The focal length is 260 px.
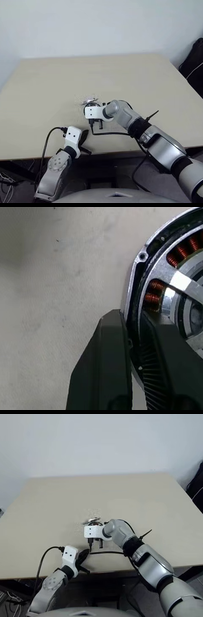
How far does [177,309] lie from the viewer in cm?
10.0

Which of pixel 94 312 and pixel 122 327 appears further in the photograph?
pixel 94 312

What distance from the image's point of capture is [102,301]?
0.121 metres

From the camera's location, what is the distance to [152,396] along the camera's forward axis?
2.92 inches

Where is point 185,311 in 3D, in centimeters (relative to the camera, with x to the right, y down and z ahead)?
(3.3, 0.1, 10.0)

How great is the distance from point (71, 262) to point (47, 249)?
1.2 cm

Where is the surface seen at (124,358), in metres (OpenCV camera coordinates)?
(0.006, 0.013, 0.068)

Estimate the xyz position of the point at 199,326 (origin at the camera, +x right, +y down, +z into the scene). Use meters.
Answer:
(0.039, 0.007, 0.101)

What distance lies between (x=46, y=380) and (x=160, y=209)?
0.329ft

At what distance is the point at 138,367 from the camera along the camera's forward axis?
0.340 ft

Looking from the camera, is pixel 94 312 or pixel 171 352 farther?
pixel 94 312

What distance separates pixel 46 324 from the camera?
0.115 meters

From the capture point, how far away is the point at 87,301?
0.391 feet

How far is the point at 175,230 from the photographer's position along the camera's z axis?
99mm

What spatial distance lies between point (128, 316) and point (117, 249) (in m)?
0.038

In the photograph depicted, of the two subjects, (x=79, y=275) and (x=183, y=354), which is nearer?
(x=183, y=354)

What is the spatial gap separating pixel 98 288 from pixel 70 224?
0.032 meters

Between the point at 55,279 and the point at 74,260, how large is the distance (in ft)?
0.039

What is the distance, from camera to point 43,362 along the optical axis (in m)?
0.116

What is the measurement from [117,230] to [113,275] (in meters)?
0.023

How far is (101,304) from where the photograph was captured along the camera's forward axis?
4.75 inches
